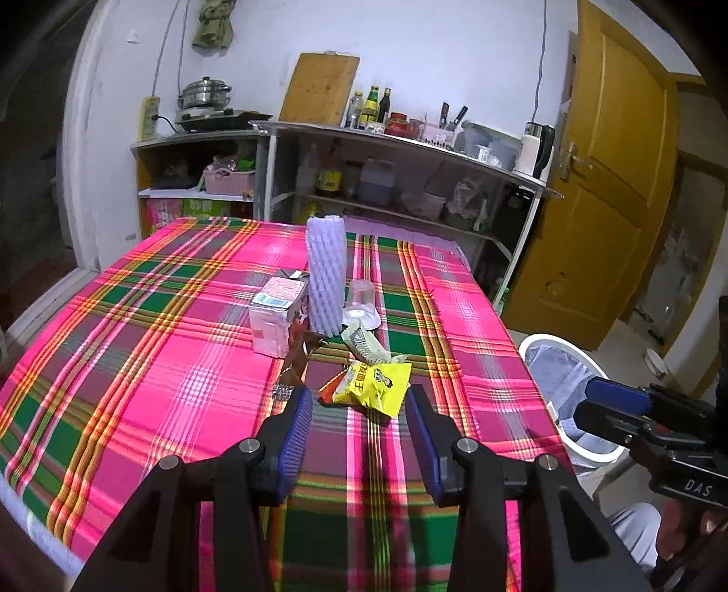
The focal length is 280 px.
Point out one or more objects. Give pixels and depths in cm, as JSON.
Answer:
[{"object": "yellow snack wrapper", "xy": [376, 385], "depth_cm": 19.3}]

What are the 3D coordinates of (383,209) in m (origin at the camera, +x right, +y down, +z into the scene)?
(0.100, -0.486, 1.182)

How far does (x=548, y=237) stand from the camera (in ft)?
3.281

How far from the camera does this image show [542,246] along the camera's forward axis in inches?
40.49

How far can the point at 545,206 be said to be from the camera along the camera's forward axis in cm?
94.2

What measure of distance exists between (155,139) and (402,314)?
1.309m

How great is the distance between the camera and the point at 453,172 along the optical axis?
46.94 inches

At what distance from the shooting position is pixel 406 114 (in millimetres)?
1057

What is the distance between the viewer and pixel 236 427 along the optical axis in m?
0.173

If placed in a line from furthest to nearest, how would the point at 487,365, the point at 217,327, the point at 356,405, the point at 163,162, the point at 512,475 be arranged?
the point at 163,162 > the point at 487,365 > the point at 217,327 > the point at 356,405 > the point at 512,475

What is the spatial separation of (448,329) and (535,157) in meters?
0.888

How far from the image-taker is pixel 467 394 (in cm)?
23.6

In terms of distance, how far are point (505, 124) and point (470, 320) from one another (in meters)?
1.323

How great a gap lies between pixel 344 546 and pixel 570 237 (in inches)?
54.54

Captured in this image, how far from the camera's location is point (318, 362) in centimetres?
24.1

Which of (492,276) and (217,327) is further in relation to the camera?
(492,276)

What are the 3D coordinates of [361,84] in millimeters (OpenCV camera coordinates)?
(5, -1116, 992)

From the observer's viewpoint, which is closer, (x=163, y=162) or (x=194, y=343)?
(x=194, y=343)
